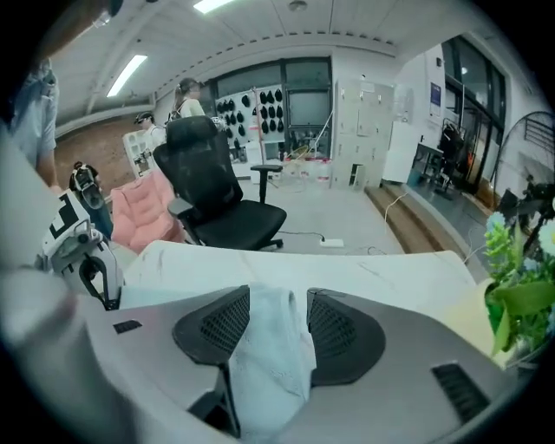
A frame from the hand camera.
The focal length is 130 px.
Question: For this image, determine the depth of the surface at [243, 224].
A. 81 cm
B. 36 cm
C. 54 cm
Answer: A. 81 cm

Question: Can you tell if the towel at [273, 347] is closer to the camera than the surface at [254, 105]?
A. No
B. Yes
Answer: B. Yes

Question: Can you estimate how far the surface at [243, 224] is from the towel at [273, 347]?
A. 288 cm
B. 146 cm
C. 567 cm
D. 74 cm
Answer: D. 74 cm

Question: How far back from the lens is the surface at [395, 231]?
A. 120 cm
B. 201 cm
Answer: A. 120 cm

Question: What's the depth of the surface at [291, 280] in this frame?
A. 7 cm
B. 11 cm
C. 4 cm
D. 17 cm
Answer: D. 17 cm

Question: I need to know if the surface at [308, 224] is closer than 80 cm to the camera.
A. No
B. Yes
Answer: A. No

Question: distance camera the surface at [376, 194]
A. 107 cm
B. 179 cm
Answer: B. 179 cm

